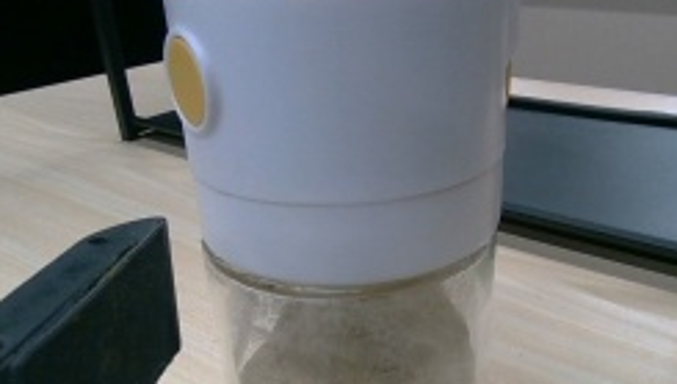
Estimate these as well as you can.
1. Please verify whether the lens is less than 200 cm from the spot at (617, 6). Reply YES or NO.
YES
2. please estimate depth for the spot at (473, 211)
Its depth is about 11.1 cm.
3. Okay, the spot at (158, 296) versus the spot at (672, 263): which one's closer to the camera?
The spot at (158, 296), it seems.
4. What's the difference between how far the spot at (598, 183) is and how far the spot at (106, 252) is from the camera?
Close to 26.7 cm.
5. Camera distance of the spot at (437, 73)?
Maybe 9.6 cm.
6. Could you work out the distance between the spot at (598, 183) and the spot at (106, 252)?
Around 32.8 cm.
